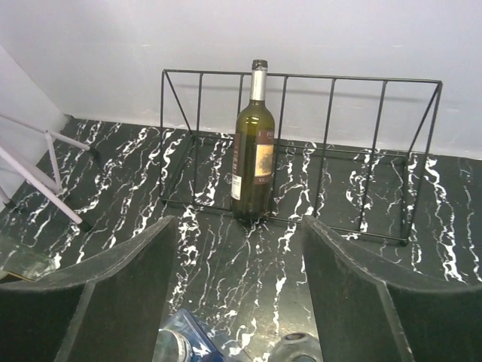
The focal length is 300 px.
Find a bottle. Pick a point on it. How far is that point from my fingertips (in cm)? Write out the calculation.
Where the fingertips would meet: at (238, 223), depth: about 14.9 cm
Bottle: at (254, 124), depth: about 53.0 cm
Ahead = object depth - fingertip depth = 53.0 - 14.9 = 38.1 cm
Right of the fingertips: about 2.6 cm
Down from the fingertips: about -12.7 cm
Total distance = sqrt(ahead^2 + right^2 + down^2) = sqrt(38.1^2 + 2.6^2 + (-12.7)^2) = 40.2 cm
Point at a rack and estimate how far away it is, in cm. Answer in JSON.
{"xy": [404, 235], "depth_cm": 55.3}
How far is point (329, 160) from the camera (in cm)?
67.3
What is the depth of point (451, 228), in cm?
54.6
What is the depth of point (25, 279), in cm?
54.3
